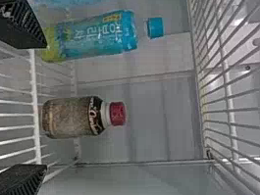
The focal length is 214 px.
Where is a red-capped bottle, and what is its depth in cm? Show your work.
Position in the image: (73, 117)
Endpoints: (42, 119), (126, 113)
Size in pixels = sqrt((126 - 42)**2 + (119 - 113)**2) = 84 px
True size ~ 13.2 cm
Depth = focal length * true size / size in pixels = 214 * 13.2 / 84 = 33.6 cm
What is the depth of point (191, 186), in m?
0.284
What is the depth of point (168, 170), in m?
0.379
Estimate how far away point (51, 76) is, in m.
0.457
